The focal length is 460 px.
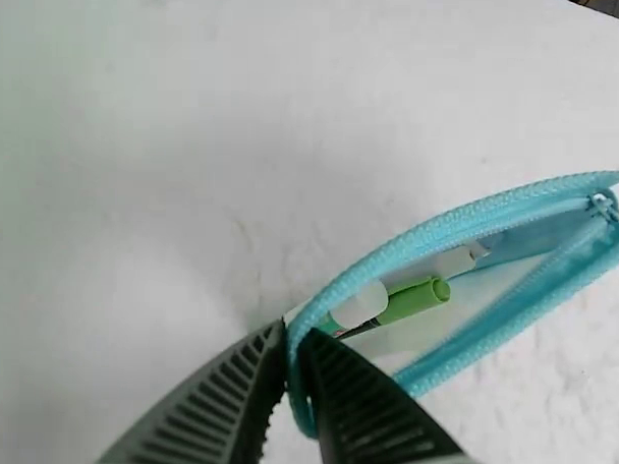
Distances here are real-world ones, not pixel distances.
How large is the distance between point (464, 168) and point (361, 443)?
0.970 ft

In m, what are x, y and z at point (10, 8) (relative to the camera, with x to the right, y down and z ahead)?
(-0.233, -0.174, 0.361)

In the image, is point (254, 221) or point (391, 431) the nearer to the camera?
point (391, 431)

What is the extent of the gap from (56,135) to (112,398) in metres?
0.189

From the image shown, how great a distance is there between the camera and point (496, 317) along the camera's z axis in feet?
0.526

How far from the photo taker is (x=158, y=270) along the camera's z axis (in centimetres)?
31.3

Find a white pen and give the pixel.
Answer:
[357, 299]

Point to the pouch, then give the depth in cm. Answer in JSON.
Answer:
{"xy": [476, 222], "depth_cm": 13.1}

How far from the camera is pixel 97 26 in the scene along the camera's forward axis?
1.186ft

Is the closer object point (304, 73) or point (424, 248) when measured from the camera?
point (424, 248)

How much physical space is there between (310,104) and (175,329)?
0.631 feet

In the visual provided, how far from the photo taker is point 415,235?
0.128 m

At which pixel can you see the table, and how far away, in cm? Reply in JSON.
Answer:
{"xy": [139, 146], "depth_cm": 33.7}

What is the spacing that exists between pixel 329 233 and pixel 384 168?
0.067 meters

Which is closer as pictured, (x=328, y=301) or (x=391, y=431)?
(x=391, y=431)

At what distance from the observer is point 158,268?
1.028 feet

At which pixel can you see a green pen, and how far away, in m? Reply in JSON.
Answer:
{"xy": [413, 297], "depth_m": 0.210}

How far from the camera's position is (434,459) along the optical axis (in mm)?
82

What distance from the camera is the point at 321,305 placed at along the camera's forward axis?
0.128 metres

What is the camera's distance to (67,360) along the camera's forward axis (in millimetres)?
294

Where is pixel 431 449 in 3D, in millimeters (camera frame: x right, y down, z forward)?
(23, 41, 86)
